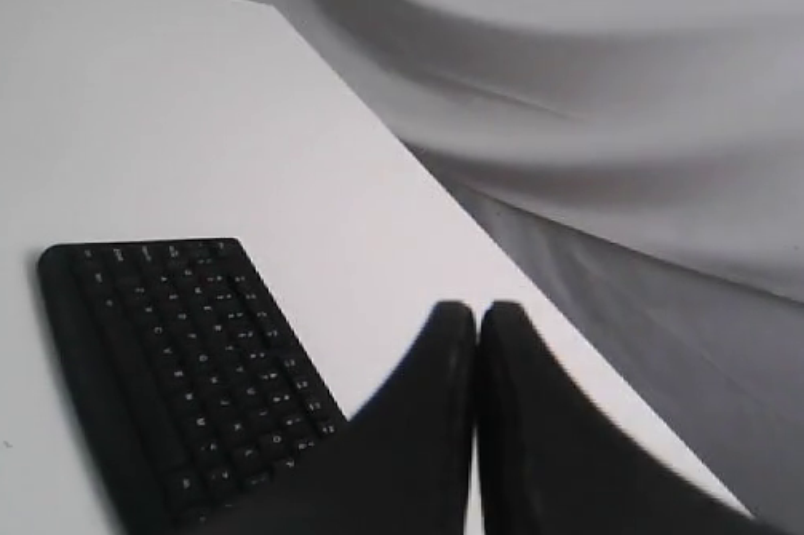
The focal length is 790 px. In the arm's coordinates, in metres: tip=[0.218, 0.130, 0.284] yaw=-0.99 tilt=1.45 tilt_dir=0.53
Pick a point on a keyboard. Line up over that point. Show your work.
Keyboard: at (200, 395)
Spot straight below the gripper: below the image
Error right in the image: about -0.034 m
Error up in the image: about 0.271 m
Image right, in the arm's axes = (cos(yaw), sin(yaw)) = (cos(-0.99), sin(-0.99)) = (0.549, -0.836)
Image up, in the arm's axes = (-sin(yaw), cos(yaw)) = (0.836, 0.549)
Move = error right * image right + error up * image up = -0.034 * (0.549, -0.836) + 0.271 * (0.836, 0.549) = (0.208, 0.177) m
Goal = tip + move = (0.218, 0.130) + (0.208, 0.177) = (0.426, 0.307) m
Length of the move = sqrt(0.208^2 + 0.177^2) = 0.273 m
Lined up to begin with (within 0.02 m)? 0.273 >= 0.02, so no
